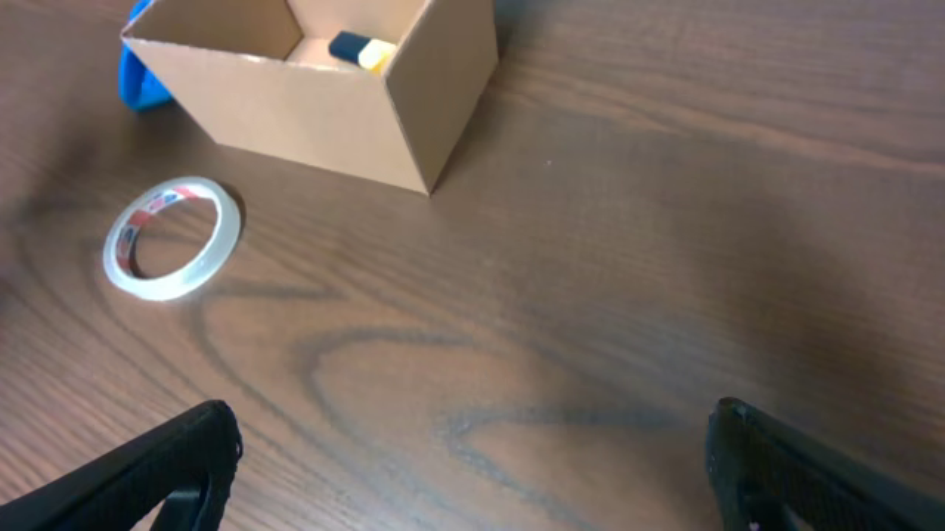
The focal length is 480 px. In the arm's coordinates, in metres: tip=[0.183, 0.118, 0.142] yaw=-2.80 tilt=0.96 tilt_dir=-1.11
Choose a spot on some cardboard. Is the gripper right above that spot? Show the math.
Cardboard: pixel (284, 102)
Going straight down, the gripper lands at: (524, 496)
Gap right in the image: about -0.127 m
Gap up in the image: about 0.207 m
Image right, in the arm's axes = (cos(yaw), sin(yaw)) = (cos(-2.80), sin(-2.80)) = (-0.942, -0.335)
Image up, in the arm's axes = (-sin(yaw), cos(yaw)) = (0.335, -0.942)
Move = gap right * image right + gap up * image up = -0.127 * (-0.942, -0.335) + 0.207 * (0.335, -0.942) = (0.189, -0.152) m
Target = tip + move = (0.183, 0.118) + (0.189, -0.152) = (0.372, -0.034) m
Length of the move = sqrt(0.189^2 + (-0.152)^2) = 0.243 m
Lined up (within 0.02 m)? 0.243 >= 0.02, so no
